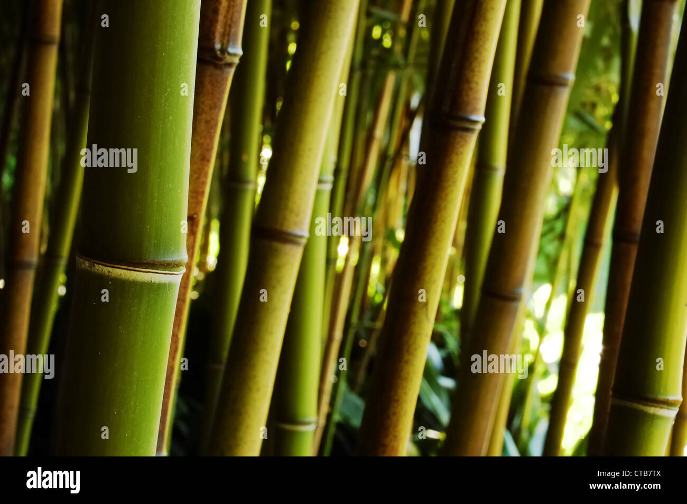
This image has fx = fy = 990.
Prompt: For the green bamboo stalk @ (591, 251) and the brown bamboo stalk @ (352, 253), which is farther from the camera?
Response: brown bamboo stalk

